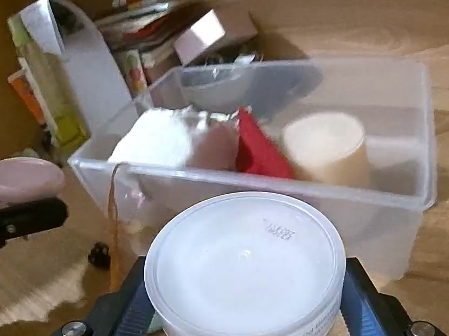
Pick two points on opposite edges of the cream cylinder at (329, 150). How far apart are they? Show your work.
Physical size ≈ 4.7 cm
Edges: (286, 152), (366, 149)
Apparent size = √((366 − 286)² + (152 − 149)²) = 80 px
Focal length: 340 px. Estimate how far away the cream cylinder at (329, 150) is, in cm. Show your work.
Distance = focal length × physical size / apparent size = 340 × 4.7 / 80 = 20.0 cm
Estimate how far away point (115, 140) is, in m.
0.28
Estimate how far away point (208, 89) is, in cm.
34.6
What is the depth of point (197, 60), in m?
0.37
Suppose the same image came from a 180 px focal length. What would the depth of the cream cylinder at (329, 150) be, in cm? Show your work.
Distance = focal length × physical size / apparent size = 180 × 4.7 / 80 = 10.6 cm
